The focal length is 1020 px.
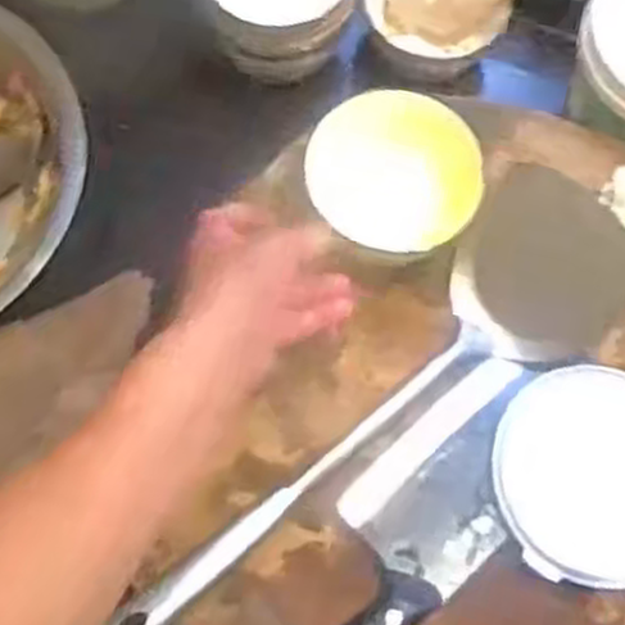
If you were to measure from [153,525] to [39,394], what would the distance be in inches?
10.12

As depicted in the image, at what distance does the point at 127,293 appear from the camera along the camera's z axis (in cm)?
72.3

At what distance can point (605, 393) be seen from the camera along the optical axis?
627 mm

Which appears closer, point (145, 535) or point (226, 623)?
point (145, 535)

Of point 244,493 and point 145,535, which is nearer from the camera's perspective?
point 145,535

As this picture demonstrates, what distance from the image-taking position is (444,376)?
0.632m

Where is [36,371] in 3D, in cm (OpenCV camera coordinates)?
(-18.5, 3.9, 68.7)

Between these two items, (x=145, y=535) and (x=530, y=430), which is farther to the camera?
(x=530, y=430)

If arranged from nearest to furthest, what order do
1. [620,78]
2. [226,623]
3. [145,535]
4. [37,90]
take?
[145,535]
[226,623]
[620,78]
[37,90]

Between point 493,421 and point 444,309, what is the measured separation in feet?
0.251

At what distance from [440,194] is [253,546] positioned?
237mm

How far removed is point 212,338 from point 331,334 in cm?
15.4

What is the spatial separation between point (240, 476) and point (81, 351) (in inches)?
6.46

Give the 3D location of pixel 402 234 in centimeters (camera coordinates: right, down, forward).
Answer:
(5.5, -4.8, 62.3)

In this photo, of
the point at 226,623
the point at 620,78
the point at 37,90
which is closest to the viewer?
the point at 226,623

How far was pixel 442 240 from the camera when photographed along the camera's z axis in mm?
628

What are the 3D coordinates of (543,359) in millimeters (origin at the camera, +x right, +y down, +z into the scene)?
(143, 29, 634)

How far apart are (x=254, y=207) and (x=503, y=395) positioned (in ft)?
0.648

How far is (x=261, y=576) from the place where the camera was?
589mm

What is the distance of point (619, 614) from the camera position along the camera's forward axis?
2.020 feet

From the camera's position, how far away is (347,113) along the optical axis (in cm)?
60.4

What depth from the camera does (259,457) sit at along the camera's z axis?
616 millimetres

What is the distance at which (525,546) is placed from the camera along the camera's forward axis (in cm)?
58.9
